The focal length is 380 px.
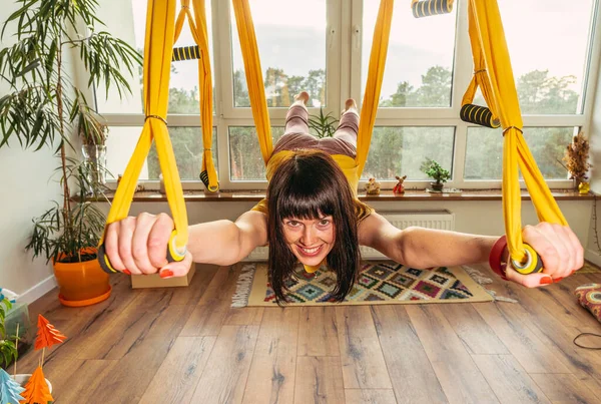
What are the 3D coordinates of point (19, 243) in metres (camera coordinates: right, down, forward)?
(-1.73, 0.25, 2.36)

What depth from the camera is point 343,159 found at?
5.68 feet

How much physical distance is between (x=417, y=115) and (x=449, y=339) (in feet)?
5.82

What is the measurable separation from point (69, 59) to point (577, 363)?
371 centimetres

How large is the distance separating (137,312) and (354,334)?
4.21 feet

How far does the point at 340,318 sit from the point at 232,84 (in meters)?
1.96

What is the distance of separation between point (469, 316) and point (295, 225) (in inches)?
59.1

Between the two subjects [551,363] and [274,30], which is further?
[274,30]

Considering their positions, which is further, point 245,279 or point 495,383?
point 245,279

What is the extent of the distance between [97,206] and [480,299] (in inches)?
111

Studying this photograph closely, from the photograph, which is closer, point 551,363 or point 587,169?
point 551,363

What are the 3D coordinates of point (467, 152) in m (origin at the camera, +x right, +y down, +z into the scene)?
(1.38, -0.41, 3.18)

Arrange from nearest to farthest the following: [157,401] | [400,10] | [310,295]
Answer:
[157,401] < [310,295] < [400,10]

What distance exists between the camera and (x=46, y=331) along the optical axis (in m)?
0.87

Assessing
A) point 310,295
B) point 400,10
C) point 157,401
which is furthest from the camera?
point 400,10

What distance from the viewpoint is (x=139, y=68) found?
3.13m

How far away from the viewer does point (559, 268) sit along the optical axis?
0.71 meters

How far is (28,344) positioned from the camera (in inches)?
75.8

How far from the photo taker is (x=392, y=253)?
112 centimetres

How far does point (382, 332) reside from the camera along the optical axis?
6.72 feet

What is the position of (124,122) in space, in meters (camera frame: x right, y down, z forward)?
(-1.42, -0.64, 3.09)

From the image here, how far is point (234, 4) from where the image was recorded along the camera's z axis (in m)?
1.57

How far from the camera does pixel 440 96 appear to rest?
308 cm
